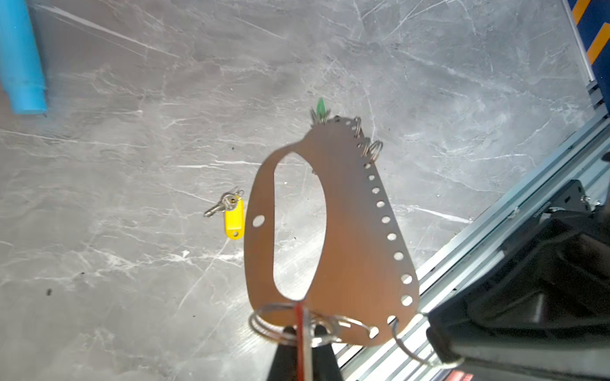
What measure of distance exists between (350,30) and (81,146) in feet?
1.120

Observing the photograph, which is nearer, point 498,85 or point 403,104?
point 403,104

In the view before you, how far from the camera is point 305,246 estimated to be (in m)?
0.374

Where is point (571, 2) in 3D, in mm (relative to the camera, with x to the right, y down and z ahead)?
(525, -346, 562)

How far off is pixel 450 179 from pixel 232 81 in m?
0.338

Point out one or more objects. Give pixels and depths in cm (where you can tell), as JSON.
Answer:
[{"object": "keyring", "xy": [234, 219]}, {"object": "green tag", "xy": [321, 108], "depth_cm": 37.5}]

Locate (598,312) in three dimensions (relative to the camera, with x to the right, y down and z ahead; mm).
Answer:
(109, 42, 111)

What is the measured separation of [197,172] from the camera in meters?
0.332

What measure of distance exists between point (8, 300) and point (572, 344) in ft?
1.368

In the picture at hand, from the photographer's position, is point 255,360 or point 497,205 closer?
point 255,360

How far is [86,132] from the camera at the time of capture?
298 mm

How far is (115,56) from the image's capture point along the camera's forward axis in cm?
30.3

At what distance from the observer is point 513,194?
48.1 cm

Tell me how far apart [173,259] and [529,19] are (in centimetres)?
64.3

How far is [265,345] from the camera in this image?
363 mm

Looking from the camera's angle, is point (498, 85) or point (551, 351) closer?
point (551, 351)

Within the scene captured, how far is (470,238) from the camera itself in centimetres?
45.7

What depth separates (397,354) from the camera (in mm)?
424
